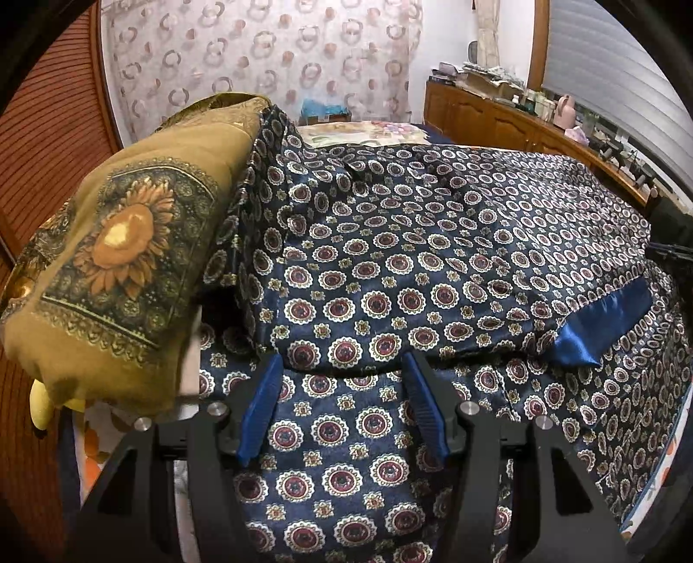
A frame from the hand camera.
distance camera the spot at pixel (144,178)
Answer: 3.8 inches
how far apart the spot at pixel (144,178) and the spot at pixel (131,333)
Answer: 3.0 inches
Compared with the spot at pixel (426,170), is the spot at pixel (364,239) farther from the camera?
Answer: no
